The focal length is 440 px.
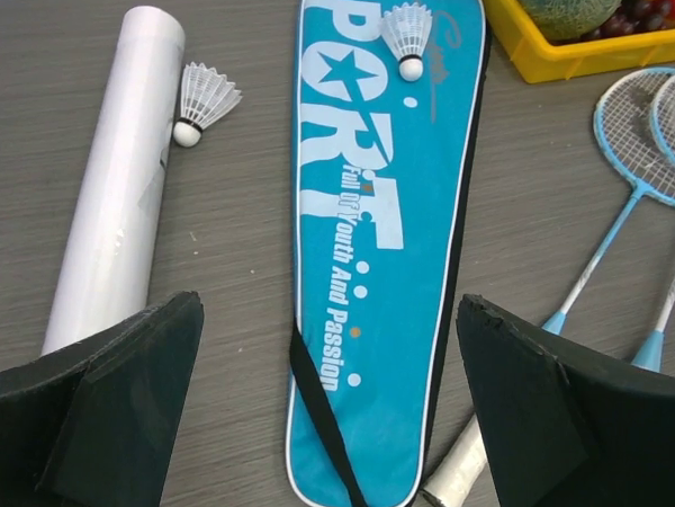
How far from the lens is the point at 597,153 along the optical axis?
20.35 inches

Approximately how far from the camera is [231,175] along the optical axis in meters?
0.45

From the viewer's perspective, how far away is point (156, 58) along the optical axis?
1.421ft

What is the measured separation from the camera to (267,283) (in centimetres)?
40.3

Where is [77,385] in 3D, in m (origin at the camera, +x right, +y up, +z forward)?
(-0.046, -0.024, 0.078)

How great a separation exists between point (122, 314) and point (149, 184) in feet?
0.38

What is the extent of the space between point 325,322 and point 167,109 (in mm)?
256

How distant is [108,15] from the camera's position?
0.53 meters

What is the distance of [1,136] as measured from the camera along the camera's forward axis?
44.0cm

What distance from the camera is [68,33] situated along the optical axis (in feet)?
1.68

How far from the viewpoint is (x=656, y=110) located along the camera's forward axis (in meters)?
0.54

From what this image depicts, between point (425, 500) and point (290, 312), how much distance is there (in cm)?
18.3

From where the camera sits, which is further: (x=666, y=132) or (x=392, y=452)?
(x=666, y=132)

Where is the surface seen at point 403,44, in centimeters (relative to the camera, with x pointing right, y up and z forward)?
(7.6, 23.9, 50.2)

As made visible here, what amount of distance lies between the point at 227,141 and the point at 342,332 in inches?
9.54

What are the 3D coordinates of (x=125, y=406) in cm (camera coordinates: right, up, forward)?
(-4.6, -3.3, 9.6)

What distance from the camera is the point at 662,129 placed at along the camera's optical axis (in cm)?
53.1

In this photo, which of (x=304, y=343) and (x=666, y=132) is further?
(x=666, y=132)

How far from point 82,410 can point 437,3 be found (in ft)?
2.09

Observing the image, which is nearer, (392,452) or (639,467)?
(639,467)

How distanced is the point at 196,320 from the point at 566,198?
1.500 ft

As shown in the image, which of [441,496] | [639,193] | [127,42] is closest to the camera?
[441,496]

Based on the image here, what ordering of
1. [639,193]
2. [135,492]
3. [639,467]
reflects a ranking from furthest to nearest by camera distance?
1. [639,193]
2. [135,492]
3. [639,467]
